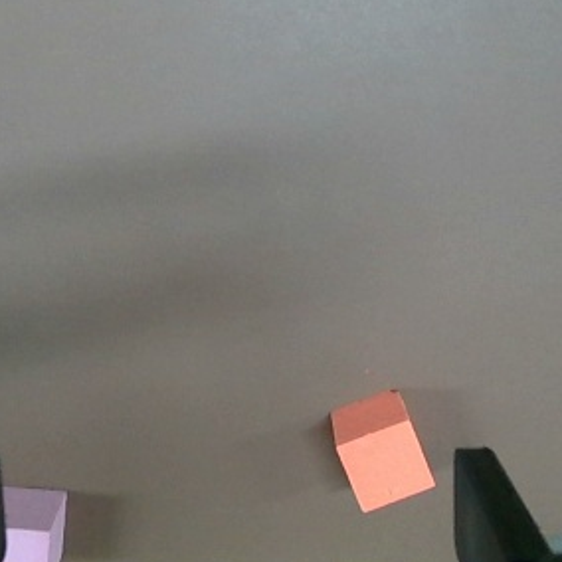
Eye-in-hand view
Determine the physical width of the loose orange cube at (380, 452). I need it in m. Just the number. 0.062
